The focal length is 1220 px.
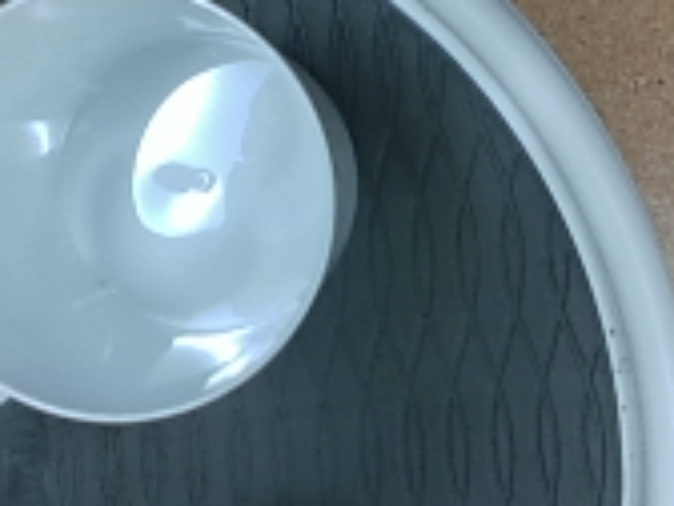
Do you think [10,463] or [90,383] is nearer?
[90,383]

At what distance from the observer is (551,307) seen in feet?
0.899

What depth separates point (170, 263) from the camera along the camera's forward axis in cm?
27.1

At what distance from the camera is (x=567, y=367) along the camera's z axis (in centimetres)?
27.5

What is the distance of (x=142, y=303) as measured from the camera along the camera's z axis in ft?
0.881

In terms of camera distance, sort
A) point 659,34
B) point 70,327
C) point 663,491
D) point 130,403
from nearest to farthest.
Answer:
point 130,403
point 70,327
point 663,491
point 659,34

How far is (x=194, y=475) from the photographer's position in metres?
0.286

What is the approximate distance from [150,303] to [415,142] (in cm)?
6.8

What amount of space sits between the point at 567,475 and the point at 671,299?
0.153 feet

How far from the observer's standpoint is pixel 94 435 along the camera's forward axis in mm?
288

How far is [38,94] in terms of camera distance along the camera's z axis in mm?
241

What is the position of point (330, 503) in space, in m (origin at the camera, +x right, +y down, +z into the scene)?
(-0.001, 0.057, 0.283)

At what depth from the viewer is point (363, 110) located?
27.5 cm

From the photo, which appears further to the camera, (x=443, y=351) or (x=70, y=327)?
(x=443, y=351)

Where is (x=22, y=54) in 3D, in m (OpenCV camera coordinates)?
(-0.056, -0.035, 0.219)

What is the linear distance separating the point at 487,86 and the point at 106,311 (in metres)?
0.095

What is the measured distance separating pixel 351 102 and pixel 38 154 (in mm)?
70

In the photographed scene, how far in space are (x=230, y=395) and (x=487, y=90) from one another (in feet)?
0.297

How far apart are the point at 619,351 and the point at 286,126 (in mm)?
88

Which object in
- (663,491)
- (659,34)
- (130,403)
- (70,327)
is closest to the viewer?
(130,403)

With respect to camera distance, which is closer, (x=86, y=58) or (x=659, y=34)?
(x=86, y=58)

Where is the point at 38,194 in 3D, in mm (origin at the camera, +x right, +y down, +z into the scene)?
(-61, -12, 253)

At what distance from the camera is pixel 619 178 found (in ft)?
0.857
